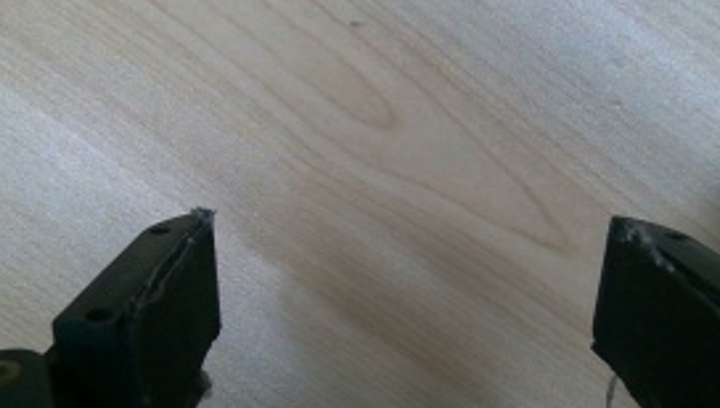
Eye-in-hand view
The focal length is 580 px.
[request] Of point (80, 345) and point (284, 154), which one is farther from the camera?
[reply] point (284, 154)
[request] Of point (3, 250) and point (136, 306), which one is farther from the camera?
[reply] point (3, 250)
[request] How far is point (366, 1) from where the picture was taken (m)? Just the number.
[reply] 0.131
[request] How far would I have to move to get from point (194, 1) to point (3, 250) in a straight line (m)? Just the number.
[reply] 0.075
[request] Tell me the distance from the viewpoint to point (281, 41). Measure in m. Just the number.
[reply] 0.132
